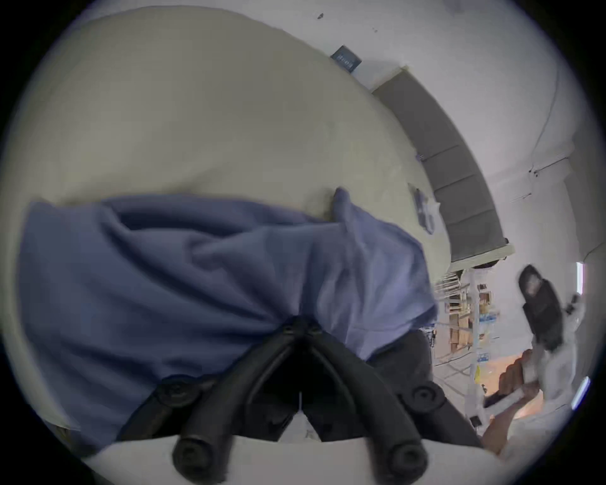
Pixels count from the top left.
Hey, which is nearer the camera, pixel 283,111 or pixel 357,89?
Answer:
Pixel 283,111 is in front.
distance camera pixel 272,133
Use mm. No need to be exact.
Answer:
Looks like 167 millimeters.
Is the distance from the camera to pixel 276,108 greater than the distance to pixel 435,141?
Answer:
no
